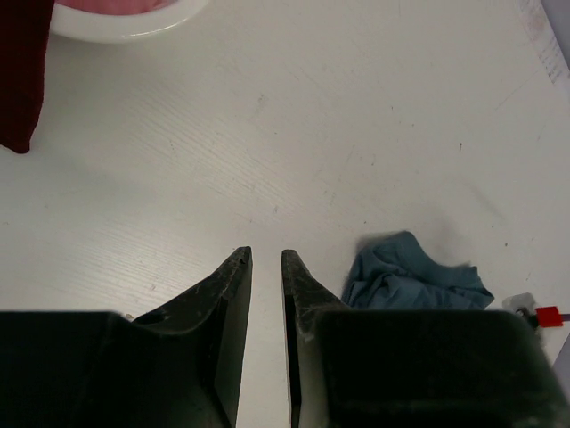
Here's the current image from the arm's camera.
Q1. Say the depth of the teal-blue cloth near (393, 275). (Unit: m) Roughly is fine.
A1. Roughly 0.39m.

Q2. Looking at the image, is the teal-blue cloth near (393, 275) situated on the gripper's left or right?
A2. I'd say right.

